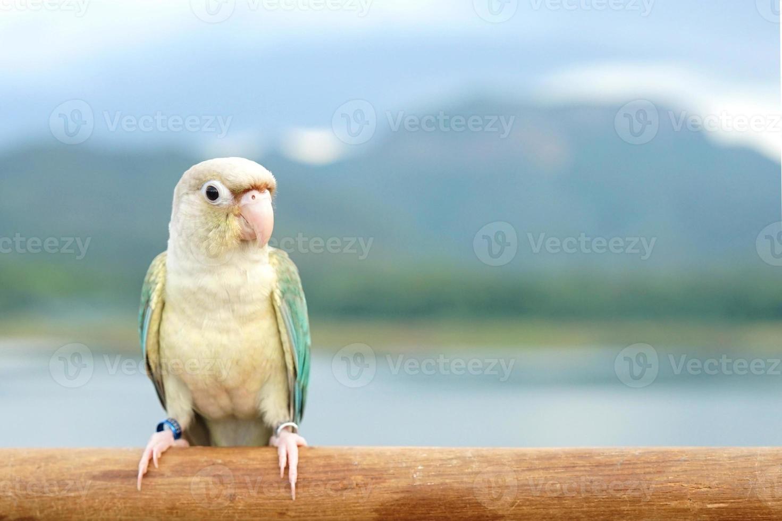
The distance between the lens and the parrot is 457 mm.
In camera coordinates, the spot at pixel (x=152, y=337) has a depth of 477 mm.
From the viewpoint of this photo, the spot at pixel (x=274, y=307) is 470 mm away.
Taking depth into account, the spot at pixel (x=174, y=327) and the parrot located at (x=226, y=319) are 28 mm apart.
